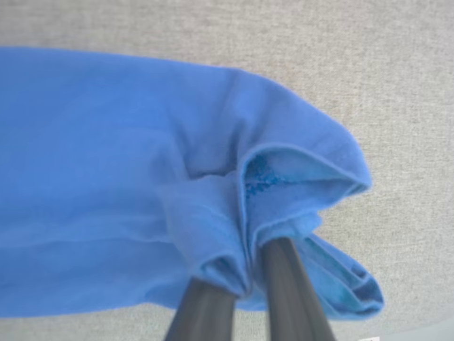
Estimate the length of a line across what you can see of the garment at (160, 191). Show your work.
Real size ≈ 12.7 cm
Edge pixels: (160, 59), (161, 305)
Size in the image = √((161 - 160)² + (305 - 59)²) = 246 px
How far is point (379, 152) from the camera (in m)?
0.14
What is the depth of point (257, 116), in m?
0.11
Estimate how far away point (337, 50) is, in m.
0.12
